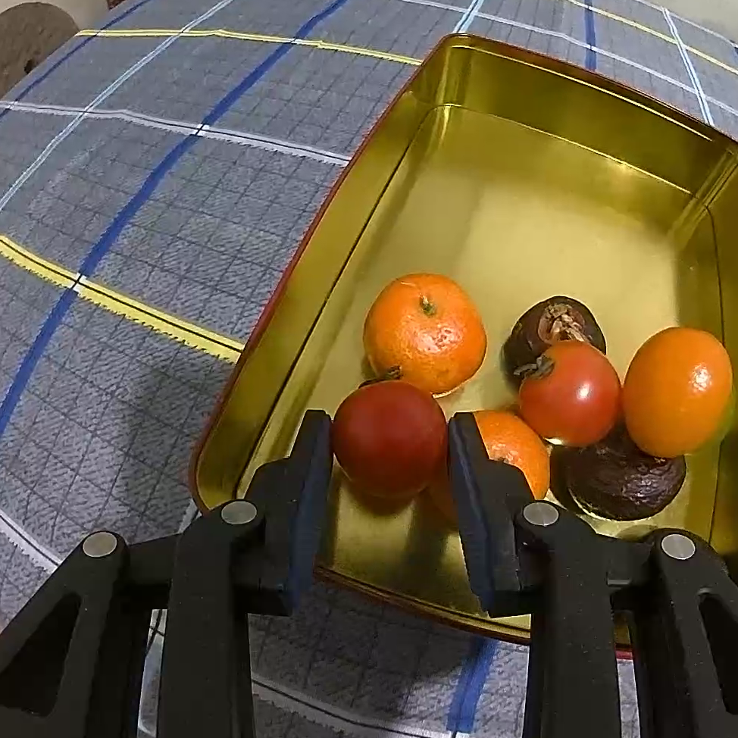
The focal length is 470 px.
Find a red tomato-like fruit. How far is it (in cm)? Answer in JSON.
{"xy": [391, 431], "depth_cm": 11.0}
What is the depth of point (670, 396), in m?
0.110
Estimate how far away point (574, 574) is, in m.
0.060
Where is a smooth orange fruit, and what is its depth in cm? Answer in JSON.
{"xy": [424, 335], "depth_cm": 14.0}
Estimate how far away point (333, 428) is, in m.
0.116
